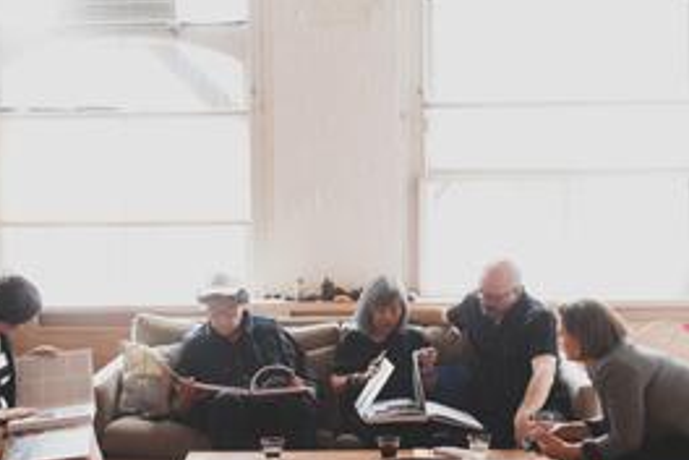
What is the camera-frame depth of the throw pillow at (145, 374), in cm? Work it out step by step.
Opposite edges: (144, 344), (144, 416)
Real span parallel to the image plane ≈ 35.0 cm
Span in the image = 416 - 344 = 72 px
Focal length ≈ 1120 px
Distance = focal length × real span / span in the image = 1120 × 35.0 / 72 = 544.4 cm
